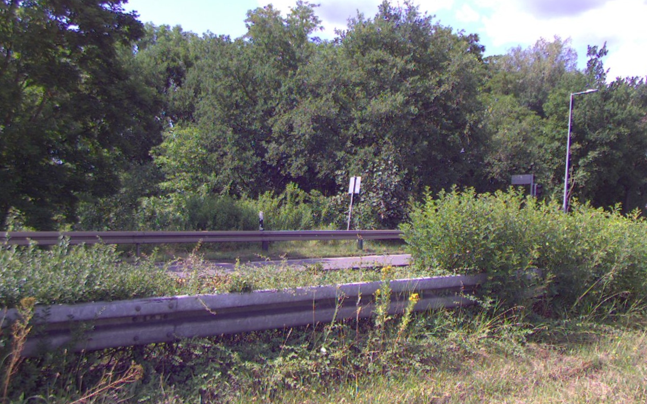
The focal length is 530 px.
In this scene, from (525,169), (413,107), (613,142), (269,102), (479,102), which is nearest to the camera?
(413,107)

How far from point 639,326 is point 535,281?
1.52 m

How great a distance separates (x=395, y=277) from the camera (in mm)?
4566

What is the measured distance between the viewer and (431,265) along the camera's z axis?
499 cm

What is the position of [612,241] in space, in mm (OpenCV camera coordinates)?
(3422, 459, 6543)

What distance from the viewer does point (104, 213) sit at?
4168cm

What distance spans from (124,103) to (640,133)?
121 feet

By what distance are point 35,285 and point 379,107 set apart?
63.3 feet

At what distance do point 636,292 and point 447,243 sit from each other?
2.76 m

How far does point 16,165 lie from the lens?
575 inches

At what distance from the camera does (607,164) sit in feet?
123

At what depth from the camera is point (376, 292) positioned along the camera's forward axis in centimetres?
437

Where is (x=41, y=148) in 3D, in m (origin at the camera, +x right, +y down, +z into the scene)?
(-8.34, -1.52, 15.42)

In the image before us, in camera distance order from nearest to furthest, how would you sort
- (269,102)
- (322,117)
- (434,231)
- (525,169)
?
(434,231) → (322,117) → (269,102) → (525,169)

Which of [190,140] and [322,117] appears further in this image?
[190,140]

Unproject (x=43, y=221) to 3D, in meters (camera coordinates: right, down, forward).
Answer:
(-7.99, 0.55, 14.82)

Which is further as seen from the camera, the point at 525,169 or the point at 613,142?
the point at 613,142

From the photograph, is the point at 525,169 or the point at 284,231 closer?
the point at 284,231

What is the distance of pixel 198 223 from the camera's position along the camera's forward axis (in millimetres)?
17610

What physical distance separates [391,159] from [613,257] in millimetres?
16650

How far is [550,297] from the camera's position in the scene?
19.8ft

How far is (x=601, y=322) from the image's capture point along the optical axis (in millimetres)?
5650

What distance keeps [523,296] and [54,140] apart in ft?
47.9
